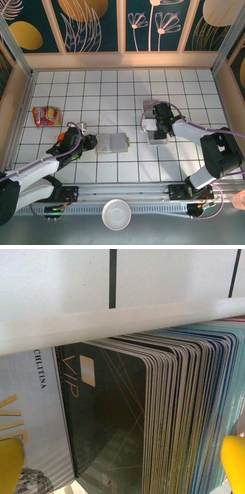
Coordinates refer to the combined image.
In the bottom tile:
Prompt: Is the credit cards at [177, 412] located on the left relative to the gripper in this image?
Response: no

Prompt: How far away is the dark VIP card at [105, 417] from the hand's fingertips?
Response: around 1.0in

